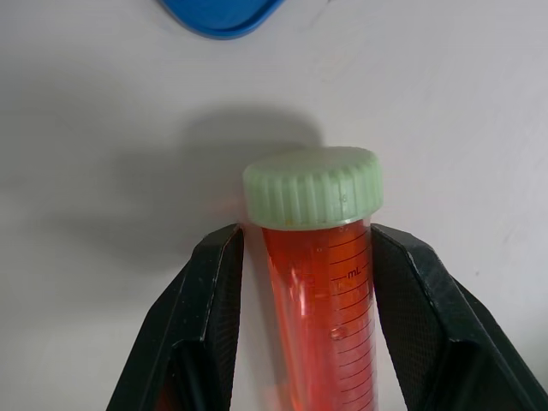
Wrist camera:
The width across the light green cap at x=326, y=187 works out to 36 millimeters.
